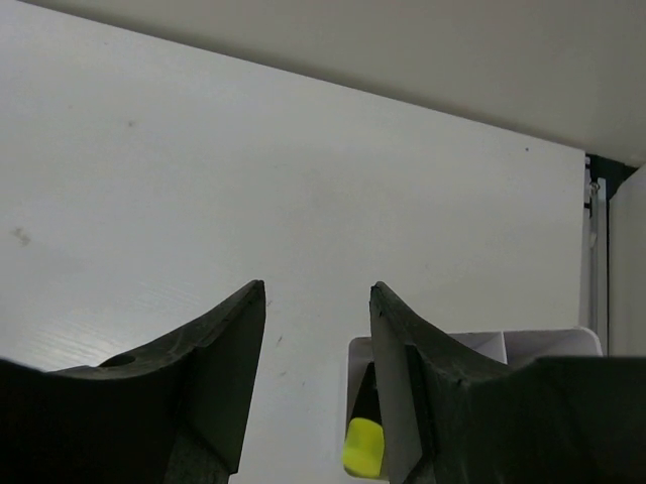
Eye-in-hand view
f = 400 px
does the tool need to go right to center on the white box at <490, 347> yes
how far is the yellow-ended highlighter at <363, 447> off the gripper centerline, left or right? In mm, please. right 27 millimeters
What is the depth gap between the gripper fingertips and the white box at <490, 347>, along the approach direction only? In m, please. ~0.035 meters
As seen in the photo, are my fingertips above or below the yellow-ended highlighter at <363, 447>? above
